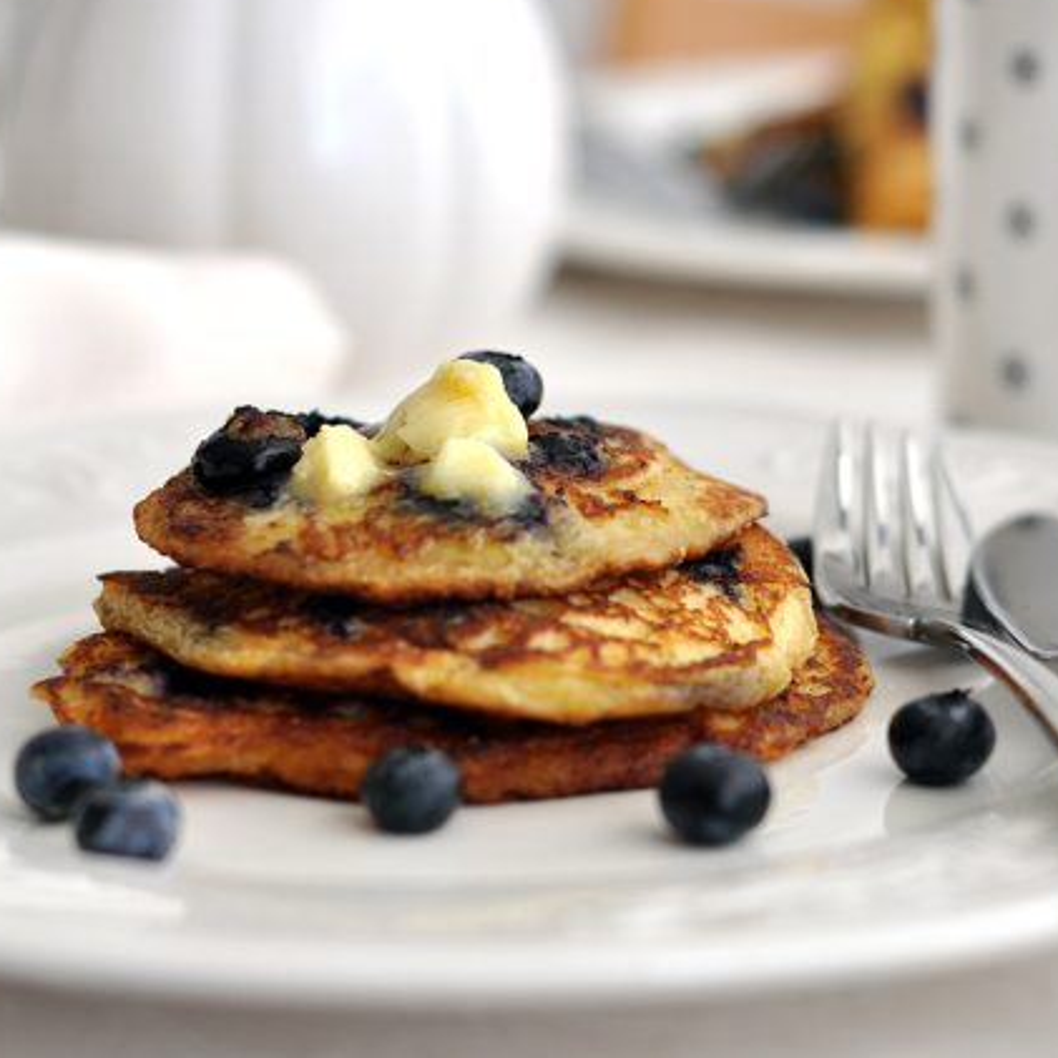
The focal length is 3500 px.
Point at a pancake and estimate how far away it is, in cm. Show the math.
Pixel: (365, 727)
Edges: (33, 689), (848, 719)
Size in the image = sqrt((848 - 33)**2 + (719 - 689)**2) = 816 px
True size ~ 9.9 cm
Depth = focal length * true size / size in the image = 3500 * 9.9 / 816 = 42.5 cm
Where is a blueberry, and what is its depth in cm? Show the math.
Pixel: (242, 461)
Edges: (194, 468), (297, 453)
Size in the image = sqrt((297 - 194)**2 + (468 - 453)**2) = 104 px
True size ~ 1.3 cm
Depth = focal length * true size / size in the image = 3500 * 1.3 / 104 = 43.8 cm
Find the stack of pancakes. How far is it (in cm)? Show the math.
Pixel: (456, 629)
Edges: (33, 689), (855, 644)
Size in the image = sqrt((855 - 33)**2 + (689 - 644)**2) = 823 px
True size ~ 10.1 cm
Depth = focal length * true size / size in the image = 3500 * 10.1 / 823 = 43.0 cm
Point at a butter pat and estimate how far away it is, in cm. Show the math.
Pixel: (453, 415)
Edges: (375, 438), (516, 405)
Size in the image = sqrt((516 - 375)**2 + (438 - 405)**2) = 145 px
True size ~ 1.8 cm
Depth = focal length * true size / size in the image = 3500 * 1.8 / 145 = 43.4 cm
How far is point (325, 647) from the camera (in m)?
0.419
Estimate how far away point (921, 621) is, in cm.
47.0
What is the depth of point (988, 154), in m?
0.586
